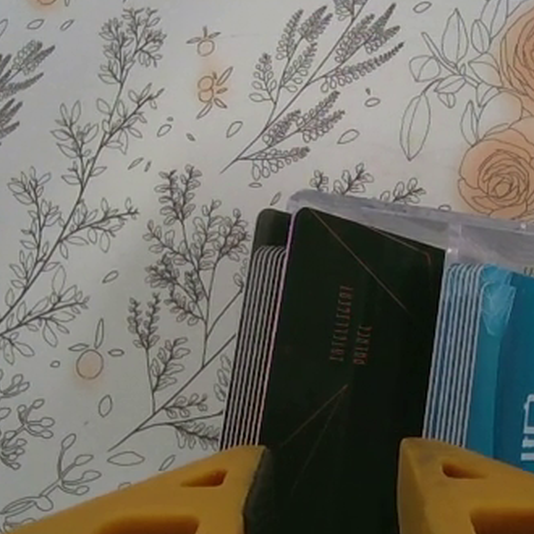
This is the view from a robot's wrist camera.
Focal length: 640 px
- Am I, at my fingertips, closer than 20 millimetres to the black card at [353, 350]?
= no
